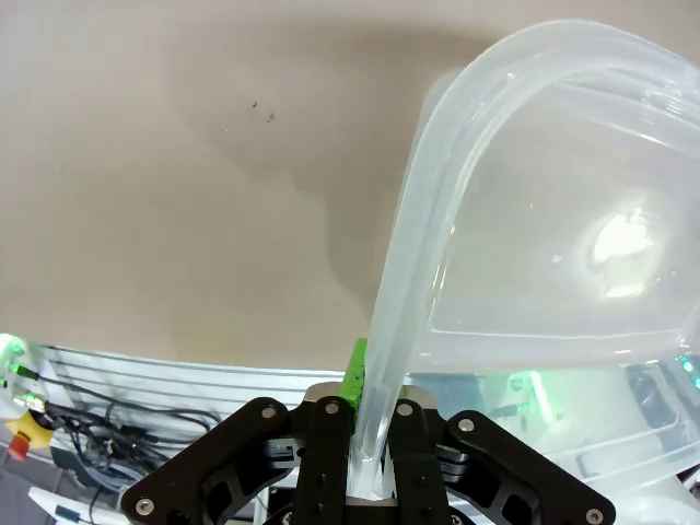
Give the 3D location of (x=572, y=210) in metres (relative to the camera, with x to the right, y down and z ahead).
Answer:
(0.110, -0.029, 0.174)

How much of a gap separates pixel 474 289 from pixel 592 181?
0.084 m

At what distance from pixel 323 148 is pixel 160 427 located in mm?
531

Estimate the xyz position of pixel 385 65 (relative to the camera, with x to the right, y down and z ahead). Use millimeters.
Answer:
(14, -79, 141)

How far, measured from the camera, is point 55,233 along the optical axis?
0.175 metres

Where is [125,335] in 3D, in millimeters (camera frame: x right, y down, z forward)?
(-140, 42, 217)

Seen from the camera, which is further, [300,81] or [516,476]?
[300,81]

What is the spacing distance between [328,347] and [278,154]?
11.6 cm

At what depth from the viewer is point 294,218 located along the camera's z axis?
179 millimetres

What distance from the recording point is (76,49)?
0.406 ft

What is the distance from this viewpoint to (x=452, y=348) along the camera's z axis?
22.2 centimetres

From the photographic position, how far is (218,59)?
0.136 metres

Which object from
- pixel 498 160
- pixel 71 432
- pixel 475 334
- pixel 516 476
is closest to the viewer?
pixel 516 476

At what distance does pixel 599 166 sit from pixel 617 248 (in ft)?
0.179

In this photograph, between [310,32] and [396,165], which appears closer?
[310,32]

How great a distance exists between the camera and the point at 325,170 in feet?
0.544

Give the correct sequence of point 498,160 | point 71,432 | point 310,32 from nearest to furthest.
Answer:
point 310,32 → point 498,160 → point 71,432

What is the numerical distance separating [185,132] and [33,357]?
0.489 m

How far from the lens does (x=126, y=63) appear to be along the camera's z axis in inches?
5.19

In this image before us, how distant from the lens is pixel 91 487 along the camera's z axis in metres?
0.555

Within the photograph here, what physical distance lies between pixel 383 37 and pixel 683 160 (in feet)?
0.565

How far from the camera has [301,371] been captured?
0.784 ft

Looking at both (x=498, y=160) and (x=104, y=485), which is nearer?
(x=498, y=160)
